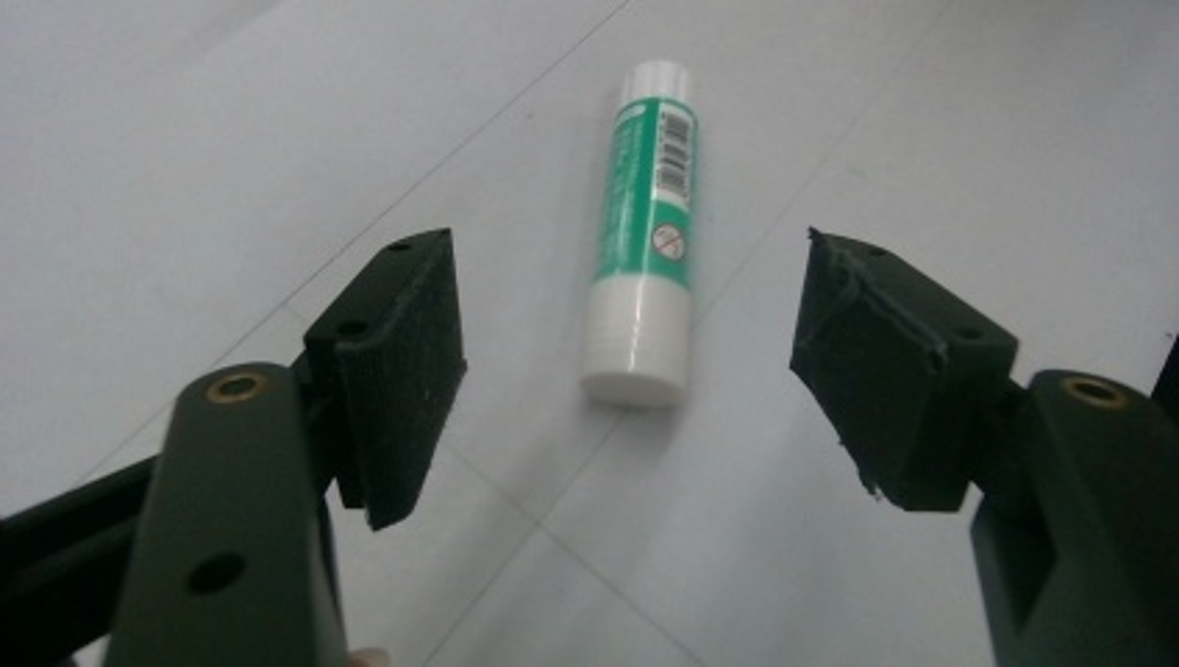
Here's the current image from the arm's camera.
Looking at the picture, what's the actual width of the glue stick?
0.022 meters

Estimate the camera's range to the glue stick.
0.149 meters

